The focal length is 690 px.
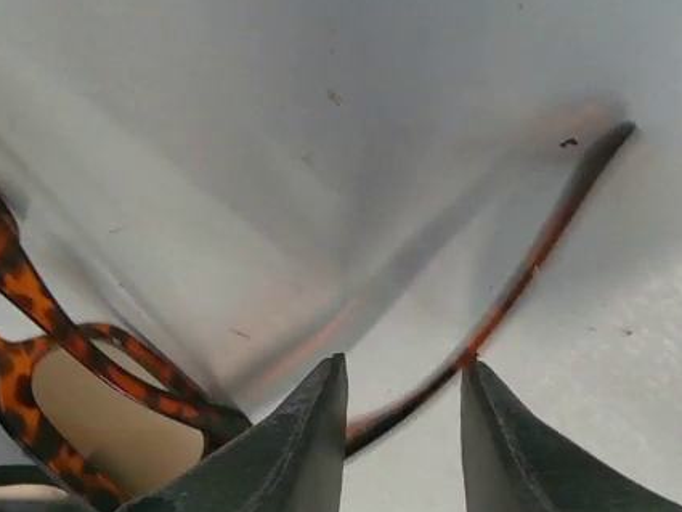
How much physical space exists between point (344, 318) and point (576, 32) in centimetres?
8.6

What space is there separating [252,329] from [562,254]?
0.087 m

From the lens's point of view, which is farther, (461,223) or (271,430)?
(461,223)

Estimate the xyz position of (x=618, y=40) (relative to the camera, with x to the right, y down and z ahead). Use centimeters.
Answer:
(4.6, -3.6, 11.3)

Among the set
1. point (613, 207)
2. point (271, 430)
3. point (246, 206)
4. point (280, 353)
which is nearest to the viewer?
point (271, 430)

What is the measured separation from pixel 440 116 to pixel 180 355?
0.112m

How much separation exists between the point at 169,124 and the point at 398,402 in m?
0.087

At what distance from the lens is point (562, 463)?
87 mm

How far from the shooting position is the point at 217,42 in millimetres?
146

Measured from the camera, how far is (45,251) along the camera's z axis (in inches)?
8.09

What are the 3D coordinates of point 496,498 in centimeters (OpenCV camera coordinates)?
(2.0, 3.1, 8.4)

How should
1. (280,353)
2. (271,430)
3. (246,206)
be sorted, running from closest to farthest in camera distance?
(271,430) → (246,206) → (280,353)

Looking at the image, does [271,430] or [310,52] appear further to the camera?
[310,52]

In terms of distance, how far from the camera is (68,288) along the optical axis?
0.210m

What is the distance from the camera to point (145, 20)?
0.150 metres

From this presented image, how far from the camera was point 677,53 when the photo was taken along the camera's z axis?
110mm

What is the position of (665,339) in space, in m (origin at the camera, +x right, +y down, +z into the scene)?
(0.067, 0.017, 0.136)

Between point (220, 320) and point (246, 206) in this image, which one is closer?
point (246, 206)

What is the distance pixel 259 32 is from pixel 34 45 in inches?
2.34

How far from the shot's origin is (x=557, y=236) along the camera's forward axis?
0.443ft

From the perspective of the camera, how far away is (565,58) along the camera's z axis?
118mm

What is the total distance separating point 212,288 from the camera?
7.26 inches

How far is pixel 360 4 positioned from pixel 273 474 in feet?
0.280
